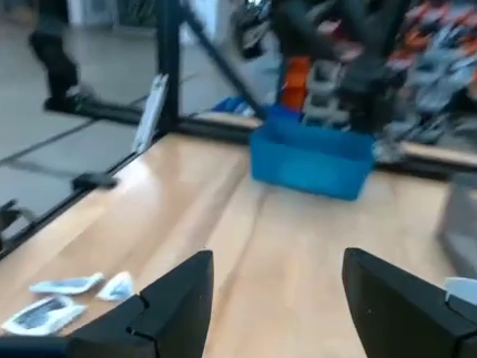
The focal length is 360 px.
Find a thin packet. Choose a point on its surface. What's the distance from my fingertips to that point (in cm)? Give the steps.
Where the fingertips would meet: pixel (278, 261), depth ~ 10.9 cm
Thin packet: pixel (74, 286), depth ~ 33.0 cm
Forward = object depth - fingertip depth = 33.0 - 10.9 = 22.1 cm
Right of the fingertips ~ -16.6 cm
Down from the fingertips ~ 6.1 cm
Straight-line distance = sqrt(forward**2 + right**2 + down**2) = sqrt(22.1**2 + (-16.6)**2 + 6.1**2) = 28.3 cm
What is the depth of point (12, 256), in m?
0.365
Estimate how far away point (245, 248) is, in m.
0.414
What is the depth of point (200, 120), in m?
0.726
